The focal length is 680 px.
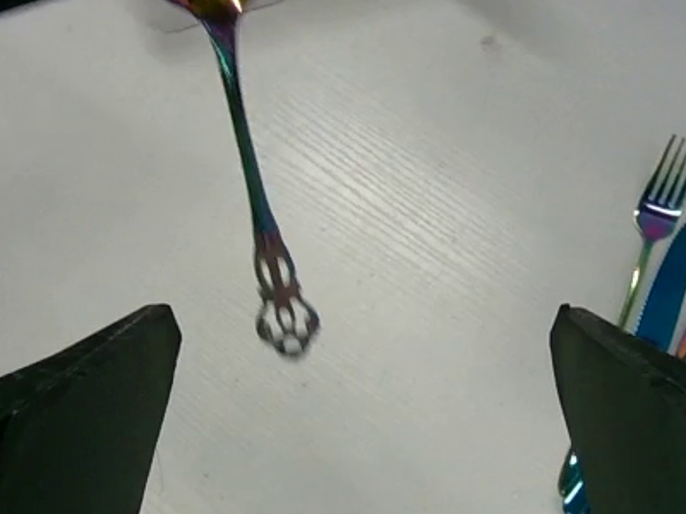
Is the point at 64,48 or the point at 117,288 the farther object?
the point at 64,48

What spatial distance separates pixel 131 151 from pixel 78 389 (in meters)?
0.365

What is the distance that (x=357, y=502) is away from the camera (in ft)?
1.203

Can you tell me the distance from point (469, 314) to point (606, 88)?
168 mm

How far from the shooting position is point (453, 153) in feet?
1.356

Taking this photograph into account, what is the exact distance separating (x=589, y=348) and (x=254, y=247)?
1.007 feet

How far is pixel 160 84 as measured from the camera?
454 mm

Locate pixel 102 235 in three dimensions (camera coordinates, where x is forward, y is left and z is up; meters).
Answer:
(0.429, 0.152, 0.014)

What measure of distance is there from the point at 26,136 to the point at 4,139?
16 millimetres

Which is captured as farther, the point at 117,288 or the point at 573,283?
the point at 117,288

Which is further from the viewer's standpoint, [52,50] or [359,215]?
[52,50]

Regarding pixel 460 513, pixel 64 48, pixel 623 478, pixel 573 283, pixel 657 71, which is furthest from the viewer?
pixel 64 48

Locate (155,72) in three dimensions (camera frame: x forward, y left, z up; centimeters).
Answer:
(45.7, 12.8, 12.6)

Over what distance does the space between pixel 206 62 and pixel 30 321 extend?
20.1cm

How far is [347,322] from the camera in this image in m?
0.394

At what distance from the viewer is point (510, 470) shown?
0.361 metres

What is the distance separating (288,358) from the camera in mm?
393

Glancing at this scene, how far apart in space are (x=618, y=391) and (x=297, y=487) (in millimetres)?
291

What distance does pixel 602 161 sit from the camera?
1.310 feet

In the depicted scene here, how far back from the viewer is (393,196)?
1.348 ft

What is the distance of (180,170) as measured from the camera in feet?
1.425

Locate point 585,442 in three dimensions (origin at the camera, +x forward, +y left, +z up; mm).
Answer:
(127, -46, -35)

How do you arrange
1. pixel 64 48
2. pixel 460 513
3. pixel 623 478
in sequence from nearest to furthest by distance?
pixel 623 478, pixel 460 513, pixel 64 48
